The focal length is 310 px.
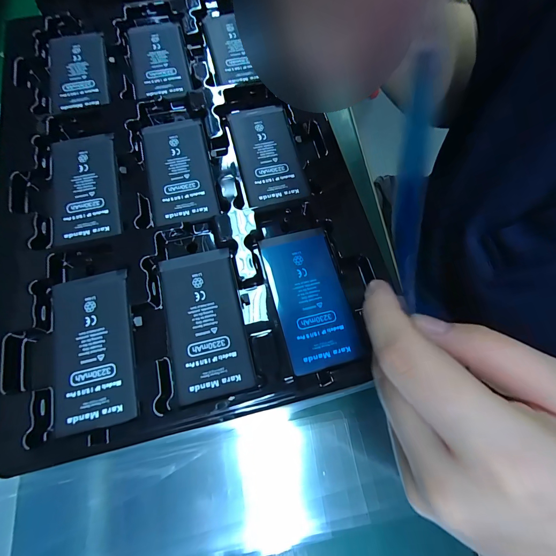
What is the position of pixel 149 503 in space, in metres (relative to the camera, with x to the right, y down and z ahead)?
(-0.086, 0.152, 0.207)

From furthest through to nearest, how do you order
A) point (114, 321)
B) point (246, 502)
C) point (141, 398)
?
point (246, 502)
point (114, 321)
point (141, 398)

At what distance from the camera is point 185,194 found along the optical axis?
8.13 inches

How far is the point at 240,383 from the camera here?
167mm

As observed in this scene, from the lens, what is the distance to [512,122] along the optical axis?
179 mm

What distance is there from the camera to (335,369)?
0.172m

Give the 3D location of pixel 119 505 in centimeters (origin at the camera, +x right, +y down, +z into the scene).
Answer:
(-10.6, 15.2, 20.5)

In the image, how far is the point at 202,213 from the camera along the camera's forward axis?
0.664 feet

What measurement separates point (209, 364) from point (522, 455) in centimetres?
13.5

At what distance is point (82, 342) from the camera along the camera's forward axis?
172mm

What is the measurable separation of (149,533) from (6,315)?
0.163 meters

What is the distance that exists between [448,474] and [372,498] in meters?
0.145

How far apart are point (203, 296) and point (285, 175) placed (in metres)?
0.100

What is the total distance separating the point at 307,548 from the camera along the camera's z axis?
0.201 m

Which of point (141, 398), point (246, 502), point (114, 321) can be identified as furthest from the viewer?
point (246, 502)

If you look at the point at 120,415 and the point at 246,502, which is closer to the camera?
the point at 120,415

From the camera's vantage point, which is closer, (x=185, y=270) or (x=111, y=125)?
(x=185, y=270)

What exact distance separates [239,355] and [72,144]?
0.193m

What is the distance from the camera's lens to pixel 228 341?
174 millimetres

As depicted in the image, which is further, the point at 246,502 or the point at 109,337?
the point at 246,502

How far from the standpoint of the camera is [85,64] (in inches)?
9.56

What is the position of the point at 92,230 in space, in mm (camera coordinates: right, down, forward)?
(-118, -31, 196)

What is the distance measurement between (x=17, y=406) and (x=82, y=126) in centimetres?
19.1
